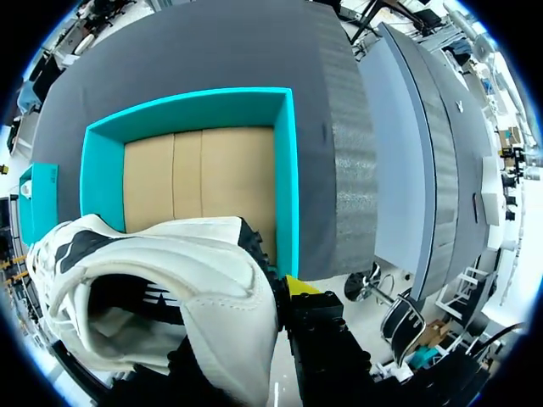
> Work out how much farther the surface at [413, 181] lies from the camera than the surface at [141, 142] does. In centimeters, please. Round it. Spell it out.
Twenty centimetres
> Camera-to-surface at [289, 225] range in centimeters? Round it. Spell it out.
Twenty-three centimetres
> what is distance of the surface at [356, 108] to the camera
In centimeters, please. Round it. Spell it out.
Thirty-six centimetres
> Tell me the distance between the camera and the surface at [274, 124]. In centimeters, please. Round it. Spell it out.
Thirty-two centimetres
> So how far away from us is the surface at [207, 92] in this picture in centimeters? Round it. Spell it out.
Nineteen centimetres
> How far does the surface at [277, 216] lie from the point of view of this shot in centimeters? Round it. Spell it out.
Thirty-three centimetres
